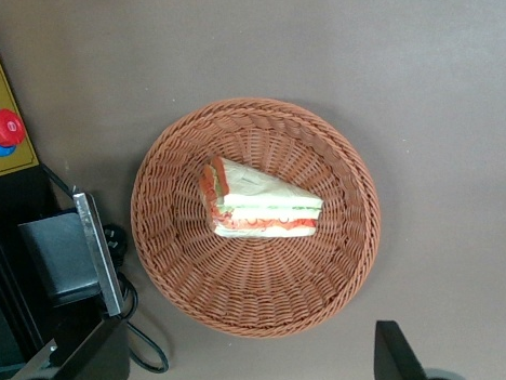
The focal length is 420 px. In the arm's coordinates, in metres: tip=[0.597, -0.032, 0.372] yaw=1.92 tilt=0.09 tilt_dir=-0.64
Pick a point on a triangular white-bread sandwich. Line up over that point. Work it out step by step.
Triangular white-bread sandwich: at (248, 201)
Where the gripper would land: (297, 171)
Offset right in the picture ≈ -0.044 m
Offset up in the picture ≈ -0.014 m
Picture right, in the arm's axes = (cos(yaw), sin(yaw)) = (cos(1.92), sin(1.92)) = (-0.342, 0.940)
Picture up, in the arm's axes = (-sin(yaw), cos(yaw)) = (-0.940, -0.342)
Move = offset right × picture right + offset up × picture up = -0.044 × (-0.342, 0.940) + (-0.014) × (-0.940, -0.342) = (0.028, -0.037) m
New position = tip + move = (0.597, -0.032) + (0.028, -0.037) = (0.625, -0.069) m
Distance to move = √(0.028² + (-0.037)²) = 0.046 m
Lined up before moving (within 0.02 m)? 0.046 ≥ 0.02, so no
